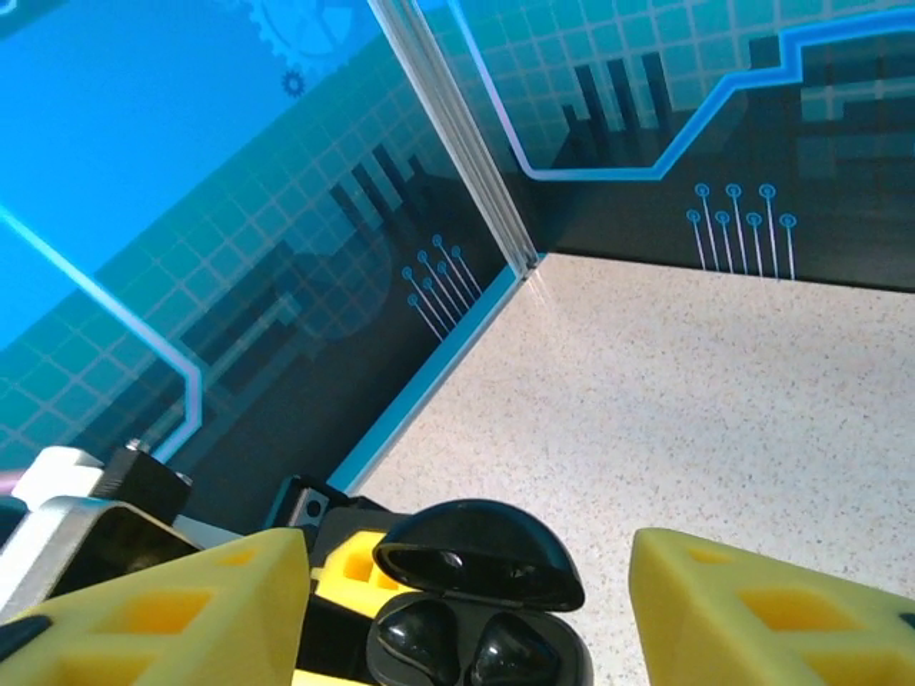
Aiming the end effector at the black earbud near <512, 656> requires, in the camera image, a move down.
Depth-wise, along the approach, the black earbud near <512, 656> lies in front of the fingers by 0.013m.
In this image, the black earbud near <512, 656> sits on the gripper's right.
Measured at the fingertips, my distance to the charging case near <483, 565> is 0.039m.
